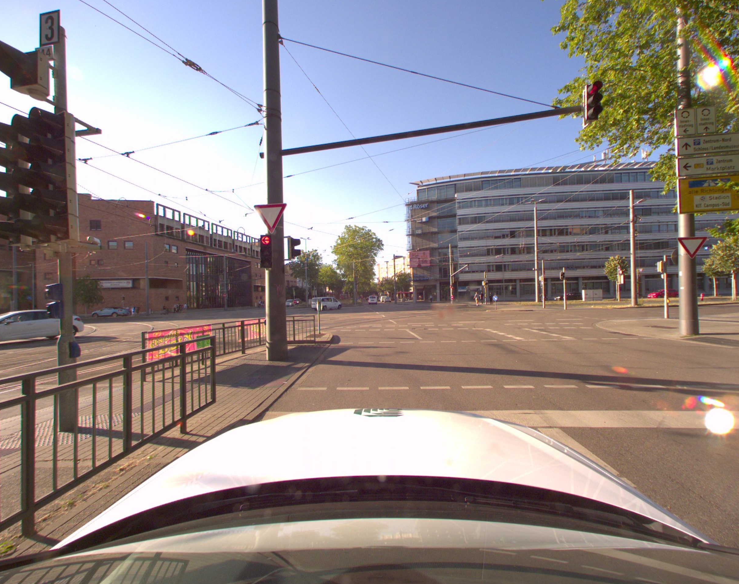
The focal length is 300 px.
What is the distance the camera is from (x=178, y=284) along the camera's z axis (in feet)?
199

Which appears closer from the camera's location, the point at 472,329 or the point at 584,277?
the point at 472,329

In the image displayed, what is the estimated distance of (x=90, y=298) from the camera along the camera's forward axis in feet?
153

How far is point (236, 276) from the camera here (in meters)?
73.4

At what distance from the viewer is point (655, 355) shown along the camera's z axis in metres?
7.19

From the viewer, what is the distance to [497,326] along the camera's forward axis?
14603 millimetres

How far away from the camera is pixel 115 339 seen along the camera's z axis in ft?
46.7

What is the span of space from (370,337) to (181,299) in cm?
6155

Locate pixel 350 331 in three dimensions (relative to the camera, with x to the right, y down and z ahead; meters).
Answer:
(-0.89, 1.81, 13.85)

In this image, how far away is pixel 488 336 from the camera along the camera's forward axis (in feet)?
36.4

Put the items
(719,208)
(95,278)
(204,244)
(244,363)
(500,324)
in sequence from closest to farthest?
(244,363), (719,208), (500,324), (95,278), (204,244)

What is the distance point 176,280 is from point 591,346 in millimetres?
69291

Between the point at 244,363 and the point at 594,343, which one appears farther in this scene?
the point at 594,343

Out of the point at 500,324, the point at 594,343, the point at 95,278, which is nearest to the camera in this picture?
the point at 594,343

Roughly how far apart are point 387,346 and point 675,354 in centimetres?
733

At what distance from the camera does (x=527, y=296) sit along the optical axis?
2289 inches

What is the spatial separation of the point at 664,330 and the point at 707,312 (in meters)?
12.3

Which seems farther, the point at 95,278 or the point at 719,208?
the point at 95,278

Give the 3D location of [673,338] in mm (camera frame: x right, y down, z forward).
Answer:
(10224, 1554, 9761)

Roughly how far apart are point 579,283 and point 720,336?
5742 centimetres

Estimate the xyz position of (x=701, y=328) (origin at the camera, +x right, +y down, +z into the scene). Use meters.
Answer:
(12.74, 1.38, 11.10)

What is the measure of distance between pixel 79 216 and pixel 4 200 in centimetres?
83

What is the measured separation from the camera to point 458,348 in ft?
28.3
